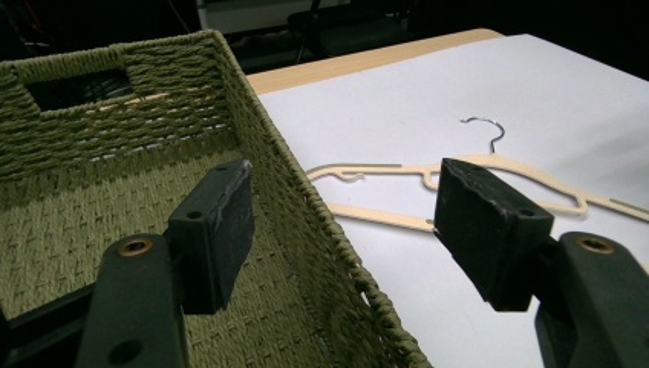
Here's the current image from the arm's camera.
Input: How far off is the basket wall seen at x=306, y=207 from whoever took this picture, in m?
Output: 0.180 meters.
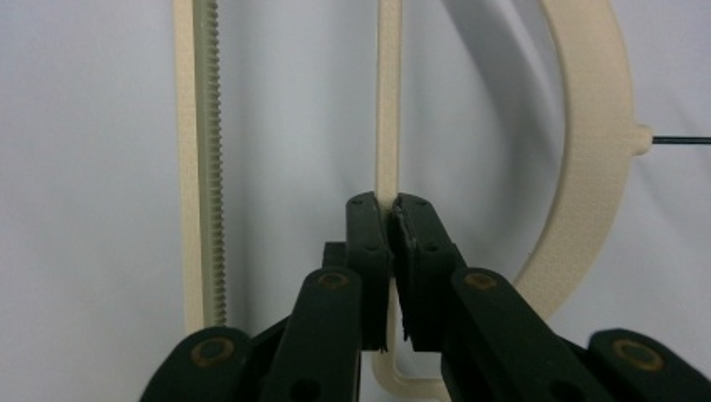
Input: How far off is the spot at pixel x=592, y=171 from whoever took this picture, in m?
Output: 0.085 meters.
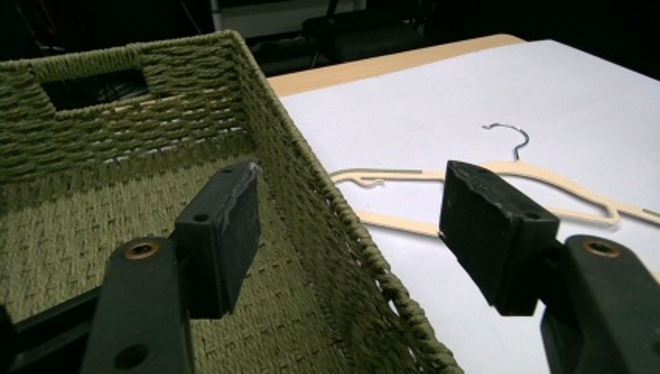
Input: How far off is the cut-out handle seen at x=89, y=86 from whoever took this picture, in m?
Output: 1.531 meters.
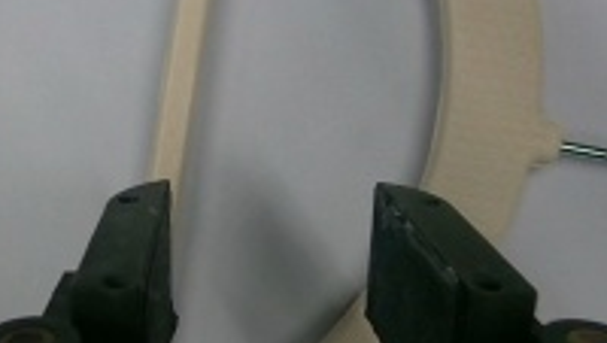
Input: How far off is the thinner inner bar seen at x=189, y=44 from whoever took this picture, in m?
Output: 0.127 meters.
